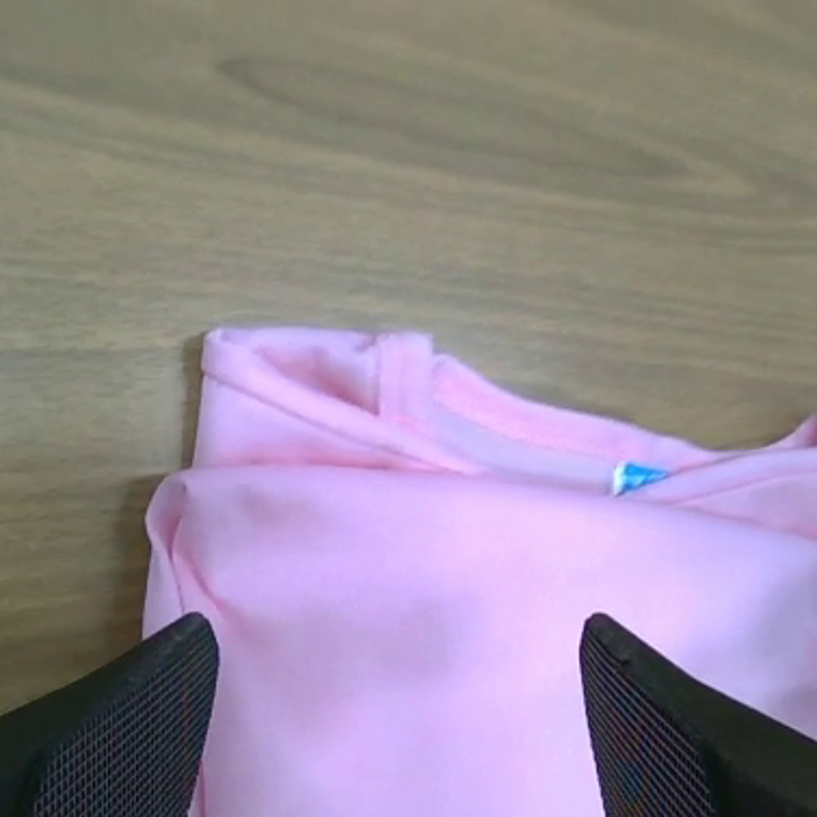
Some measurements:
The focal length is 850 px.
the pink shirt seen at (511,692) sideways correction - 1in right
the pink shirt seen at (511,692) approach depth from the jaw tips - 1in
